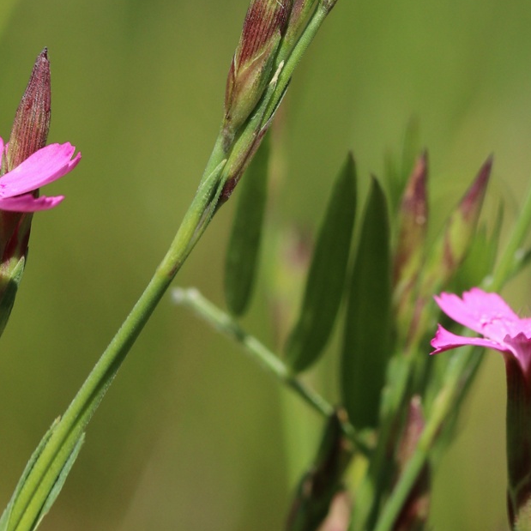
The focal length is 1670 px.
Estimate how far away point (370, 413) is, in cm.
13.9
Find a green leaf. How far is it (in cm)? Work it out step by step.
Position in the image: (368, 314)
Endpoints: (359, 427), (376, 180)
Apparent size = √((376 − 359)² + (427 − 180)²) = 248 px
Real size ≈ 2.0 cm
Distance from the camera = focal length × real size ÷ apparent size = 1670 × 2.0 ÷ 248 = 13.5 cm
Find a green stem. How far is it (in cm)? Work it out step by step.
Position in the image: (264, 357)
Endpoints: (178, 287), (371, 449)
Apparent size = √((371 − 178)² + (449 − 287)²) = 252 px
Real size ≈ 2.2 cm
Distance from the camera = focal length × real size ÷ apparent size = 1670 × 2.2 ÷ 252 = 14.6 cm
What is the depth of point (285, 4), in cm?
11.5
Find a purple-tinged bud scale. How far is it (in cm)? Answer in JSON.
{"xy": [262, 31], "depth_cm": 11.4}
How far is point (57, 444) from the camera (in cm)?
10.7
